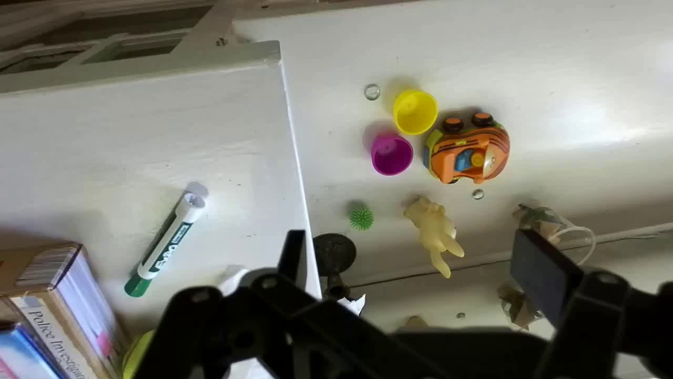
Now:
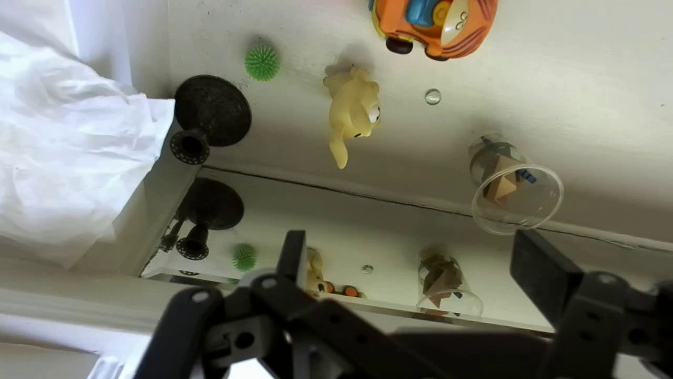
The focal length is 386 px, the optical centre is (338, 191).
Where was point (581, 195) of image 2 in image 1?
[603, 214]
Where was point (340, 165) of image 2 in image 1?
[446, 275]
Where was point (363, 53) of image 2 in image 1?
[423, 187]
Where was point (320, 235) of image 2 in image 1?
[422, 305]
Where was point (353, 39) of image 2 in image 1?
[415, 182]
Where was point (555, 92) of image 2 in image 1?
[561, 163]
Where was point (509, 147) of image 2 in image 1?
[544, 209]
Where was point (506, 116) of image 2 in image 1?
[532, 187]
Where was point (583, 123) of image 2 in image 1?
[587, 173]
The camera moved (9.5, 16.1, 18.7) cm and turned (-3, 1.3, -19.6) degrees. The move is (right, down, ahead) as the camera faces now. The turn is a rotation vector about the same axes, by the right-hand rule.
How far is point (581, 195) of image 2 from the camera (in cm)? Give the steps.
Match in image 1: (603, 214)
Lens distortion: small
Corrected for the turn = (603, 214) rotated by (3, -1.3, 19.6) degrees = (569, 278)
Shift in y = 278 - 195 = 83 px
Pixels from centre = 278 - 191 = 87 px
Depth = (focal length * move down - pixels from centre * move ahead) / shift = (386 * 16.1 - 87 * 18.7) / 83 = (6214.6 - 1626.9) / 83 = 4587.7 / 83 = 55.3 cm
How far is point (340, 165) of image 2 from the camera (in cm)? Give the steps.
Match in image 1: (446, 275)
Lens distortion: small
Corrected for the turn = (446, 275) rotated by (3, -1.3, 19.6) degrees = (405, 283)
Shift in y = 283 - 165 = 118 px
Pixels from centre = 283 - 191 = 92 px
Depth = (focal length * move down - pixels from centre * move ahead) / shift = (386 * 16.1 - 92 * 18.7) / 118 = (6214.6 - 1720.4) / 118 = 4494.2 / 118 = 38.1 cm
